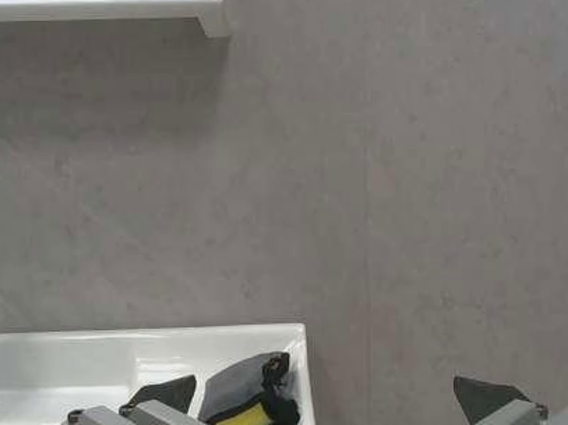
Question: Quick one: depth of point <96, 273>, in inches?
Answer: 27.5 in

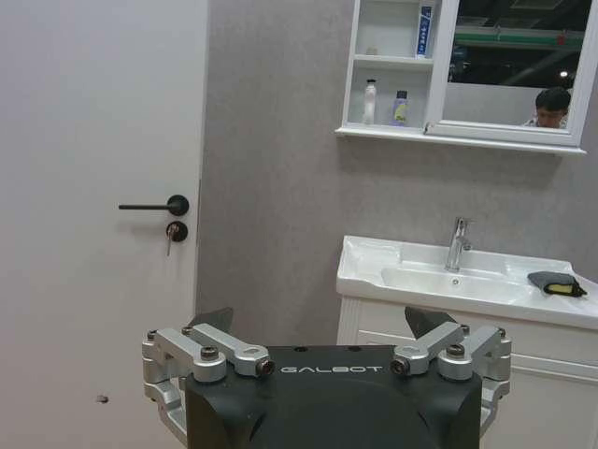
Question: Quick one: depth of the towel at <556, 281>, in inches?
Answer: 13.0 in

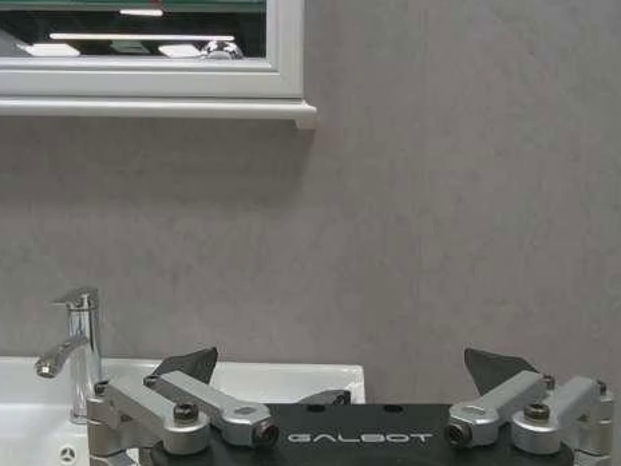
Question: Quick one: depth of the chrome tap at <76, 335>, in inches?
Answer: 28.4 in

